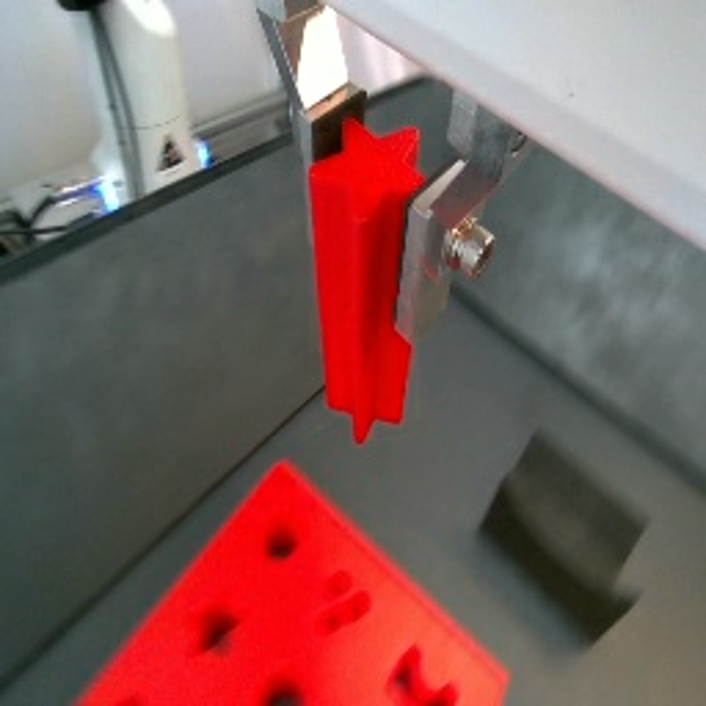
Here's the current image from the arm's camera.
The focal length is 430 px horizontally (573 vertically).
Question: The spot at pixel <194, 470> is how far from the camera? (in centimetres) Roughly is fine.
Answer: 42 centimetres

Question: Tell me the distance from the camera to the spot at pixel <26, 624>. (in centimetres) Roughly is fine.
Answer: 34 centimetres

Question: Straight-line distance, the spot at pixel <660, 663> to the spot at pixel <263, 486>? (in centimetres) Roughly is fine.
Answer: 37 centimetres

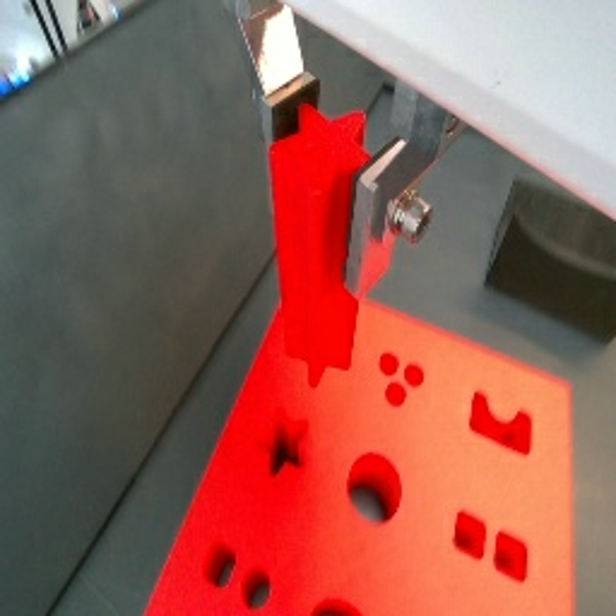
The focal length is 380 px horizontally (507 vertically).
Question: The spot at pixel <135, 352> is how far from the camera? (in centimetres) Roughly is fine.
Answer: 31 centimetres

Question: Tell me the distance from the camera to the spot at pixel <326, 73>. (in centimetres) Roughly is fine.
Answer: 48 centimetres

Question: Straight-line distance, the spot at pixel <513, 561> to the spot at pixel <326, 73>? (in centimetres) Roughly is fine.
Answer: 44 centimetres

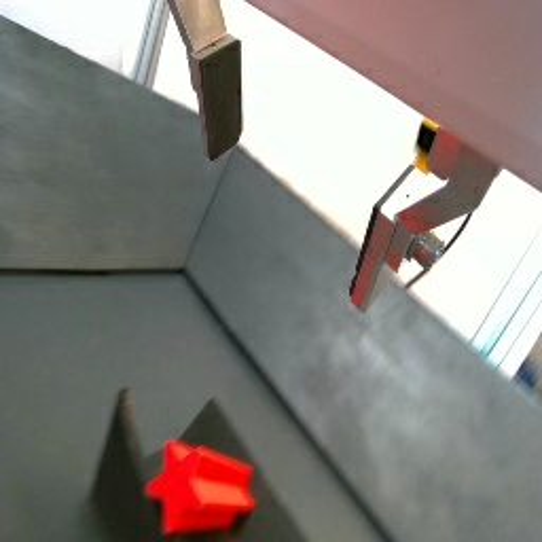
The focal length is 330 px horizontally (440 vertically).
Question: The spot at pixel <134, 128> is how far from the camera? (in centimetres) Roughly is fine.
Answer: 46 centimetres

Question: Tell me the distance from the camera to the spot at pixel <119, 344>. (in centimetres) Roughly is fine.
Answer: 35 centimetres

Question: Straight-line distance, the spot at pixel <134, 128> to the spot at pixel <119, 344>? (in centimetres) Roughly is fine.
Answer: 24 centimetres

